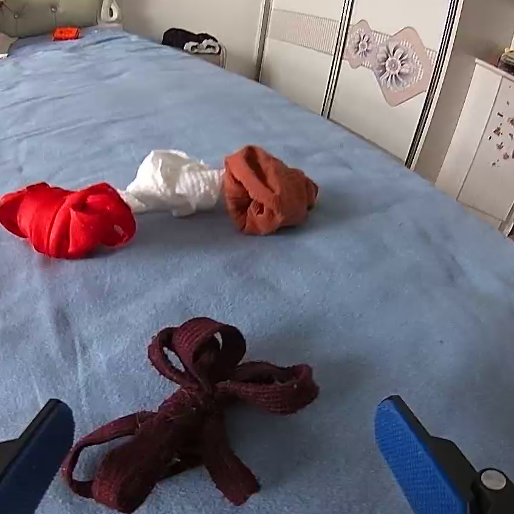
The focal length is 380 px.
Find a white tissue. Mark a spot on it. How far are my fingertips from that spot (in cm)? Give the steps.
Where the fingertips would meet: at (224, 395), depth ≈ 13.1 cm
White tissue: at (173, 182), depth ≈ 22.9 cm
Forward = object depth - fingertip depth = 22.9 - 13.1 = 9.8 cm
Right of the fingertips ≈ -3.3 cm
Down from the fingertips ≈ -10.8 cm
Distance = √(forward² + right² + down²) = √(9.8² + (-3.3)² + (-10.8)²) = 15.0 cm
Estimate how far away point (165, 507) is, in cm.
12.1
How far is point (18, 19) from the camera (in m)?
1.12
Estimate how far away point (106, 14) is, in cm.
132.7
